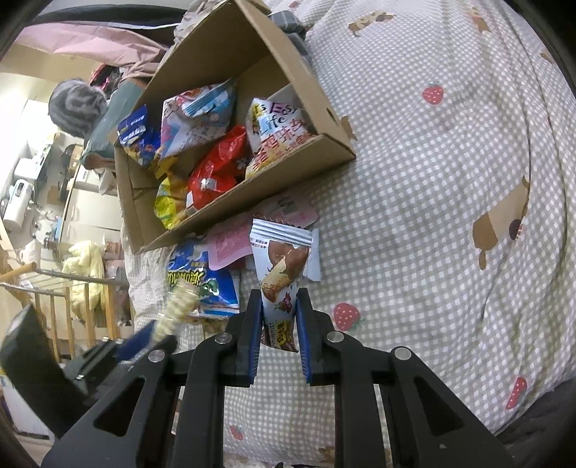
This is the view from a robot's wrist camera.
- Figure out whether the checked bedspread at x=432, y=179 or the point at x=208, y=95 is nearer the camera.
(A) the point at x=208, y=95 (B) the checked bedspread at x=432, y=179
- B
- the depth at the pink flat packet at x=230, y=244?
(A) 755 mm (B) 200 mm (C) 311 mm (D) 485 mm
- B
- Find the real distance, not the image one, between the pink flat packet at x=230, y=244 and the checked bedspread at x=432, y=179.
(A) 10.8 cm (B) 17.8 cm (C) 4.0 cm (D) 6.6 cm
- B
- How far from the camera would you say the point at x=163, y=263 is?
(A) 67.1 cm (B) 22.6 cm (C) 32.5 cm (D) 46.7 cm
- C
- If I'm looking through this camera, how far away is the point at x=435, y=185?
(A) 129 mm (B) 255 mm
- A
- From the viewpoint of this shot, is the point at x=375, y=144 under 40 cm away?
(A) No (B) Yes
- B
